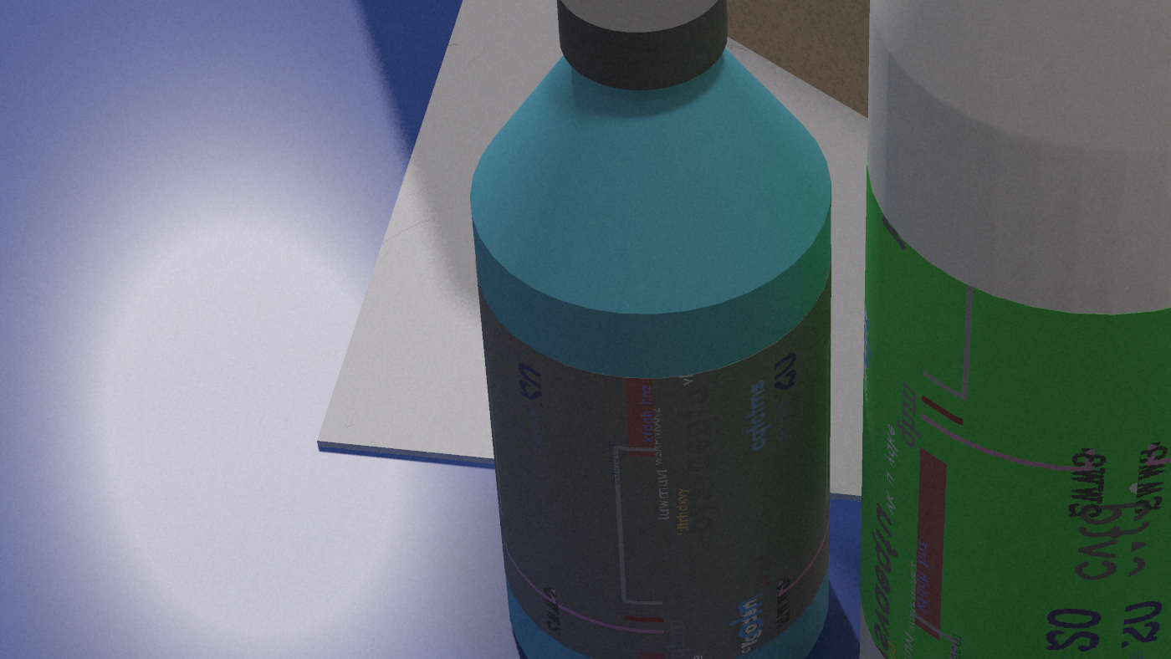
- Let me know whether the bottle @ 657,346 is farther from the camera than 880 mm. Write 1 for yes and 0 for no.
= 0
- i need the depth for point 856,260
I need it in millimetres. Roughly is fine. Digits only.
= 774
- please estimate depth for point 827,511
I need it in millimetres. Roughly is fine. Digits only.
= 675
- does the camera sit more than 300 mm from point 766,334
Write 1 for yes and 0 for no.
= 1
